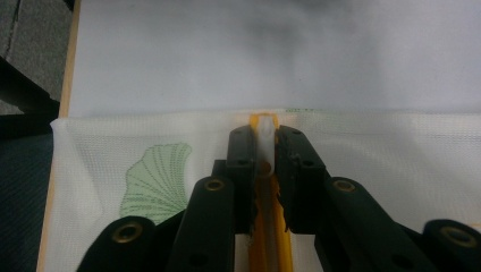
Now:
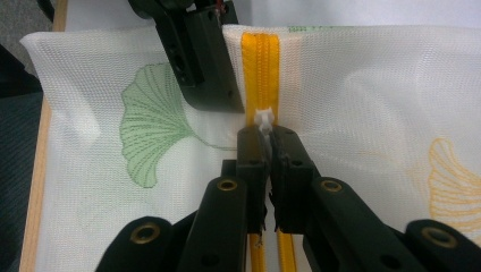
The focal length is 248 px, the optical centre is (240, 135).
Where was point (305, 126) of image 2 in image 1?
hidden
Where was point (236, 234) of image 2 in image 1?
on the gripper
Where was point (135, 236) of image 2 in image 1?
on the gripper
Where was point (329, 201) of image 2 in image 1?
on the gripper
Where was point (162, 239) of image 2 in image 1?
on the gripper
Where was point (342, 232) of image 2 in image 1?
on the gripper
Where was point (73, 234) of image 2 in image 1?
out of view
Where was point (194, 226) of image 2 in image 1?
on the gripper
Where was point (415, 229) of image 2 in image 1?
on the gripper
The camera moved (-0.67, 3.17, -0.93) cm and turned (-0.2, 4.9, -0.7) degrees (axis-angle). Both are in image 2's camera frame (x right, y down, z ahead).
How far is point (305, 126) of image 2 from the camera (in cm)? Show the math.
Same point in image 1: hidden, so can't triangulate
Estimated depth ≈ 10.6 cm
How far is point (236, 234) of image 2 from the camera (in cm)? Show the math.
Same point in image 1: it moves with the camera, so can't triangulate
Estimated depth ≈ 5.2 cm
